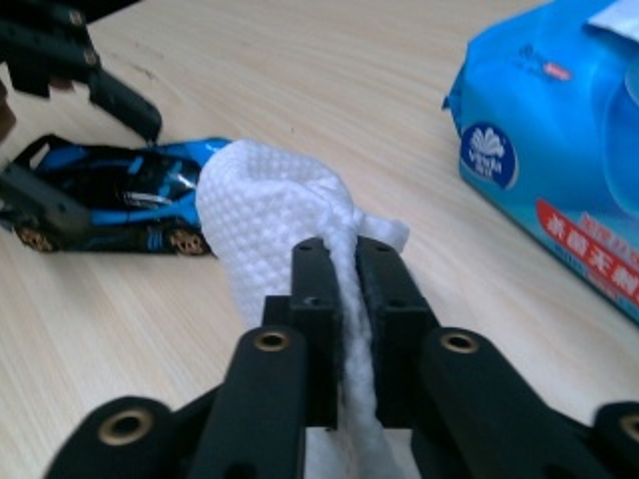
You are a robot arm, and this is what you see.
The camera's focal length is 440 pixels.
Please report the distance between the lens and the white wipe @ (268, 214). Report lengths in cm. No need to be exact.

12cm or so.

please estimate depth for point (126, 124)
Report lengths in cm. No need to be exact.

It's about 23cm away.

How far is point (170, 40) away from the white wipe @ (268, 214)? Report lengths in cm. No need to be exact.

I'd say 37cm.

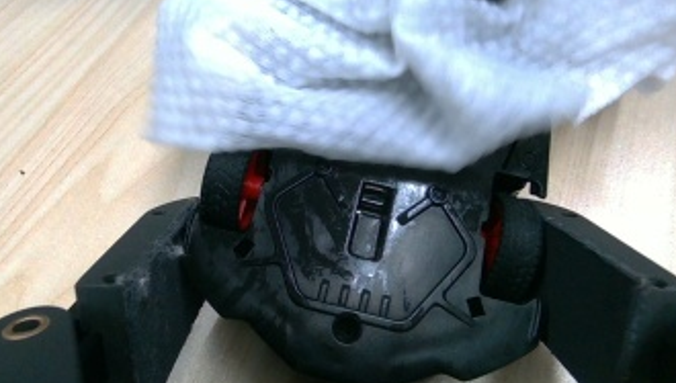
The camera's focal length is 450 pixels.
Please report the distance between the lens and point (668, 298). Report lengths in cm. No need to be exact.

6cm or so.

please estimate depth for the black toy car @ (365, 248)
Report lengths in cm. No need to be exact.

It's about 8cm away.

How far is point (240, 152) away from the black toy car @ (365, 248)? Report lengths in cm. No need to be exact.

I'd say 3cm.

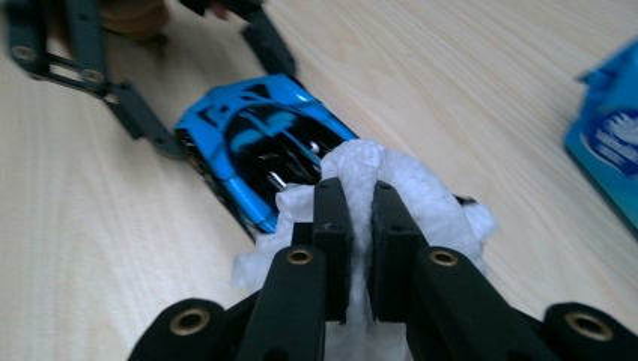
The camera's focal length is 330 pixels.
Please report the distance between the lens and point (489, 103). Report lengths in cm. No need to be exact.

20cm or so.

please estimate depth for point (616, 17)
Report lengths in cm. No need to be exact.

It's about 26cm away.

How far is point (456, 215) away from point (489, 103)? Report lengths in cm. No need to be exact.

I'd say 13cm.

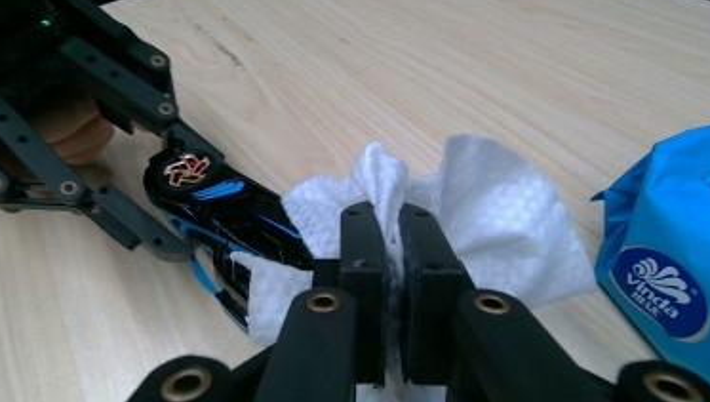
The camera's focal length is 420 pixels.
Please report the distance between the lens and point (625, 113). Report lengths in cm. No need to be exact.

26cm or so.

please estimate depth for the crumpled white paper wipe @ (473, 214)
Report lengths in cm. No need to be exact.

It's about 12cm away.

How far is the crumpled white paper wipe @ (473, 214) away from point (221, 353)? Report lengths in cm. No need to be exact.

I'd say 12cm.

